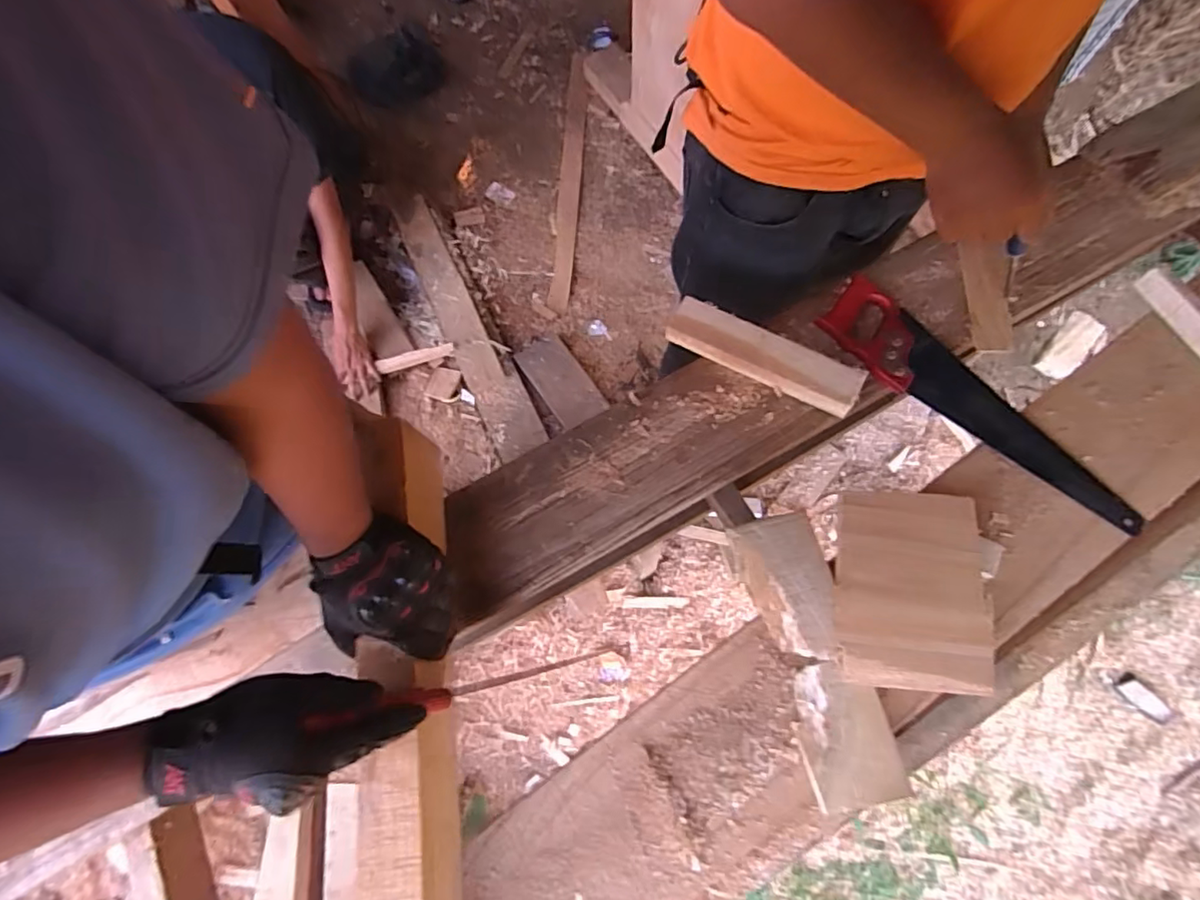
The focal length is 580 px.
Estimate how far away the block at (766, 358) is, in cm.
70.9
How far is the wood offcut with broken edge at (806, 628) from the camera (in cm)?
60.4
